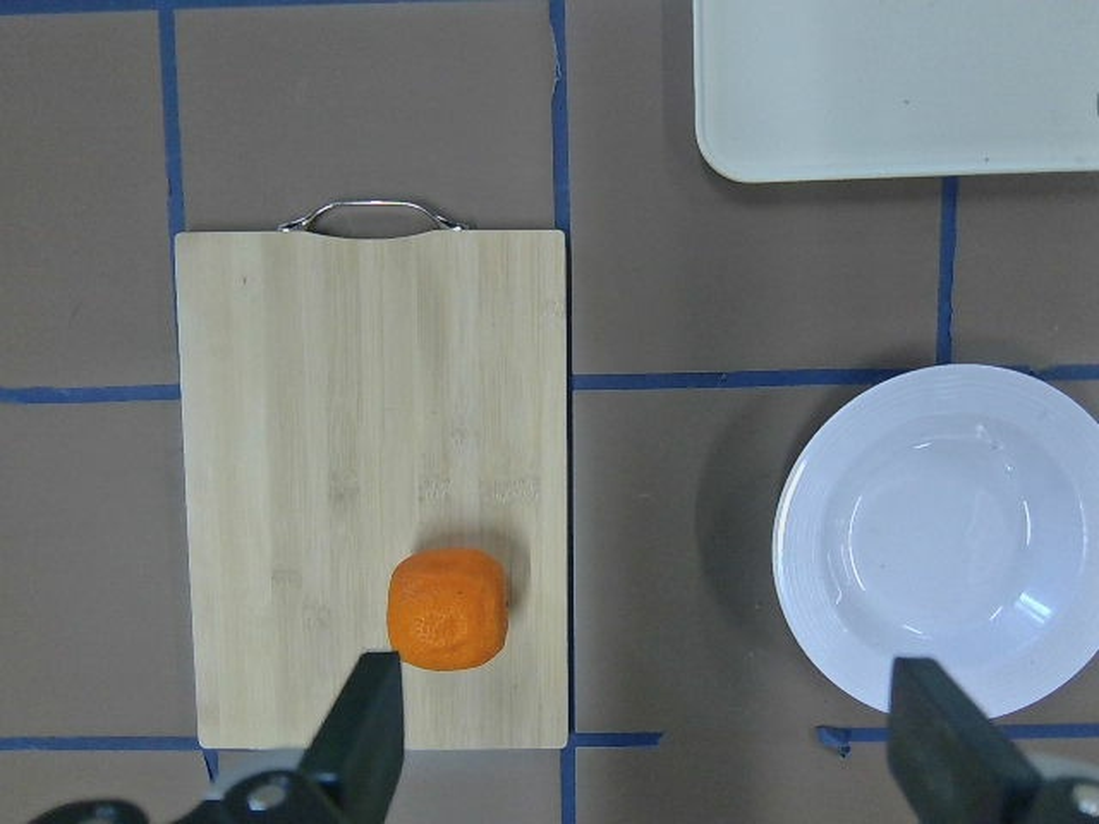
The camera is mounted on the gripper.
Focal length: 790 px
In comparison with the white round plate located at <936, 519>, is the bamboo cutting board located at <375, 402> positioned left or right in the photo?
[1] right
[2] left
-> [2]
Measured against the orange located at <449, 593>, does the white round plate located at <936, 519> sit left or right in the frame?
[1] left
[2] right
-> [2]
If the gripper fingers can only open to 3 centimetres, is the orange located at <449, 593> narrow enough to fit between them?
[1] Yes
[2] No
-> [2]
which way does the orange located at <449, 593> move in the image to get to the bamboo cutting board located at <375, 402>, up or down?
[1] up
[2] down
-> [1]
